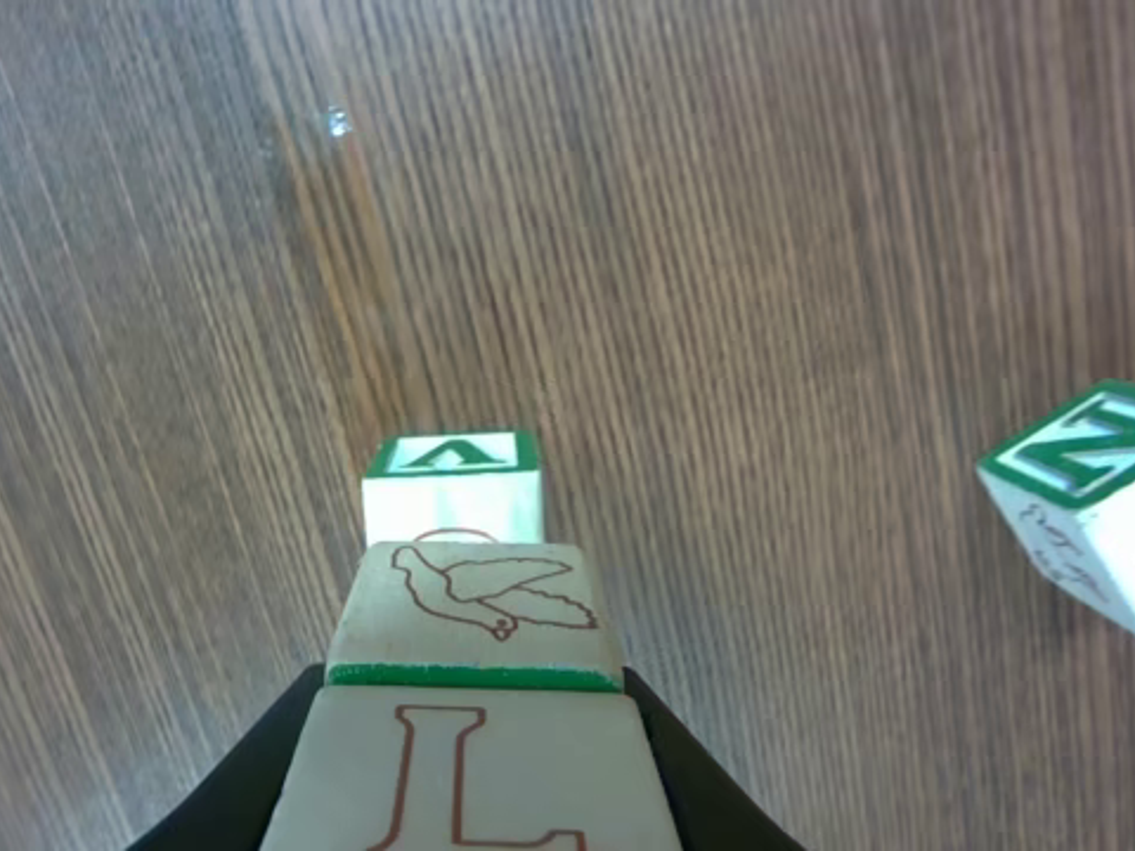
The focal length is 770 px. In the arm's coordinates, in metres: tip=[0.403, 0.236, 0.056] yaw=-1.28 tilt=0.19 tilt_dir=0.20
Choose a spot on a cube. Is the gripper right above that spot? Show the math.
Cube: pixel (1112, 481)
Where the gripper would land: (468, 519)
Error right in the picture ≈ 0.106 m
Error up in the picture ≈ 0.017 m
Picture right, in the arm's axes = (cos(yaw), sin(yaw)) = (cos(-1.28), sin(-1.28)) = (0.287, -0.958)
Picture up, in the arm's axes = (-sin(yaw), cos(yaw)) = (0.958, 0.287)
Move = error right * picture right + error up * picture up = 0.106 * (0.287, -0.958) + 0.017 * (0.958, 0.287) = (0.047, -0.097) m
New position = tip + move = (0.403, 0.236) + (0.047, -0.097) = (0.450, 0.139) m
Distance to move = sqrt(0.047^2 + (-0.097)^2) = 0.108 m
Lined up (within 0.02 m)? 0.108 >= 0.02, so no
